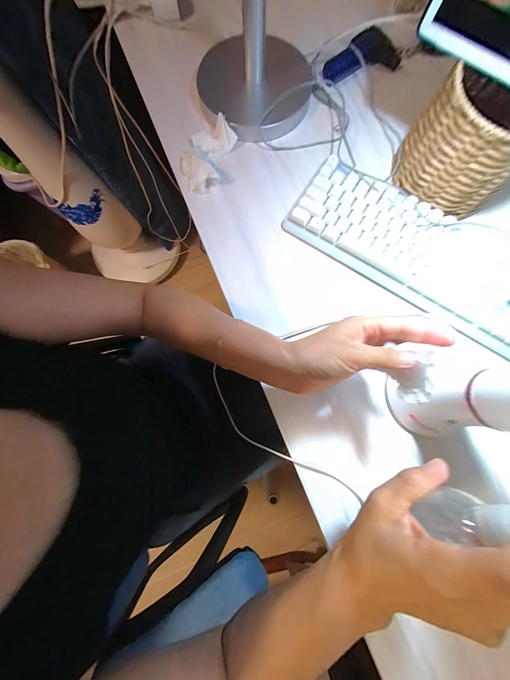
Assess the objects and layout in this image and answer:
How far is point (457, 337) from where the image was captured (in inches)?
11.99

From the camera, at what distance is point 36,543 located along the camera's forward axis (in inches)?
5.95

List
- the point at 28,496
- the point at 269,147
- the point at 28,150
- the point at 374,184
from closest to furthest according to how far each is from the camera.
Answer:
the point at 28,496
the point at 374,184
the point at 269,147
the point at 28,150

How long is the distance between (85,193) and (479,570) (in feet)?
3.538

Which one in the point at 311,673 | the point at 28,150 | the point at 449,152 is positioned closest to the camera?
the point at 311,673

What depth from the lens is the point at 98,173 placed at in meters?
0.699

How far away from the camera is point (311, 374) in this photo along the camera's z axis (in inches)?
7.47

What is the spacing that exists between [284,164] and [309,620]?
1.726 ft

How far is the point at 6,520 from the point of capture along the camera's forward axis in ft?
0.464

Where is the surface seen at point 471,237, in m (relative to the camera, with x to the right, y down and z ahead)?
(0.293, -0.139, 0.307)

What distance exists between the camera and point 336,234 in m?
0.309

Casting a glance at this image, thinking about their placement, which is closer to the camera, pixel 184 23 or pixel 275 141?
pixel 275 141

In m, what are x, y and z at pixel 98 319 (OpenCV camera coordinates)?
(-0.166, -0.022, 0.241)

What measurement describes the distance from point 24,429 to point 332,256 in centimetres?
37.1

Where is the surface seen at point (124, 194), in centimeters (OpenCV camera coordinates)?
(-45.1, -50.2, 78.0)

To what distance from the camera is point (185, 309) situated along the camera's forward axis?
260 mm

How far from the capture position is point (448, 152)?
0.266m

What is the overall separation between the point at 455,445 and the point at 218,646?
0.334 meters

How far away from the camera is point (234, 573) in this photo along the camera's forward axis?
347mm

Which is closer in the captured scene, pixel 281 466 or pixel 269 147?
pixel 269 147

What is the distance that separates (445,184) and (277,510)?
112.6 cm

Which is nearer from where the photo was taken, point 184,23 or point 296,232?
point 296,232

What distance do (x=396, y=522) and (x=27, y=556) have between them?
24.3 centimetres
